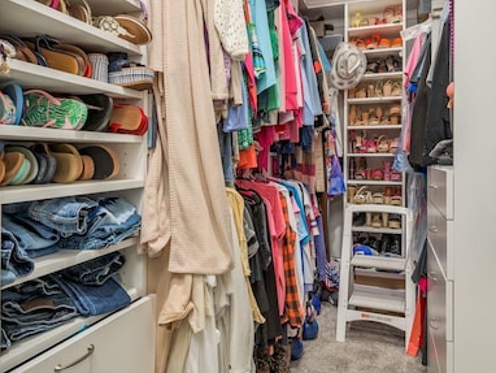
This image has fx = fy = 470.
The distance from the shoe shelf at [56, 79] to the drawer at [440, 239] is 167 cm.
